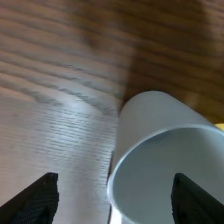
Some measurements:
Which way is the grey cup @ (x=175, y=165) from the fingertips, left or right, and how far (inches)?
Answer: Right 2.1 in
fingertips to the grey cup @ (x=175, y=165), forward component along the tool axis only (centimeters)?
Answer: 5.6 cm
